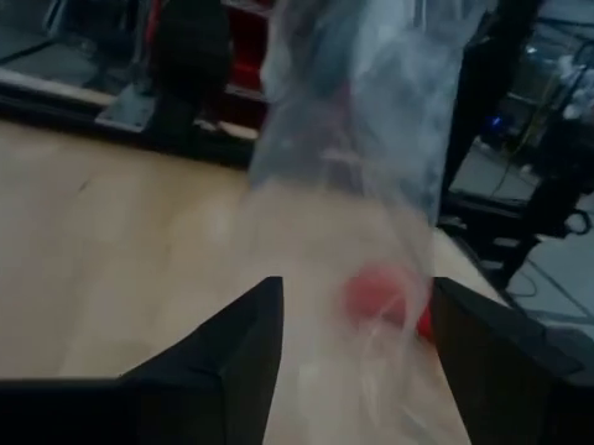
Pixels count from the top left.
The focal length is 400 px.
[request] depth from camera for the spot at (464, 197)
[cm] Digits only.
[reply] 62.1
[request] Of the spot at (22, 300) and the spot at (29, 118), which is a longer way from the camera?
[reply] spot at (29, 118)
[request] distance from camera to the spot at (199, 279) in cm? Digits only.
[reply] 30.8
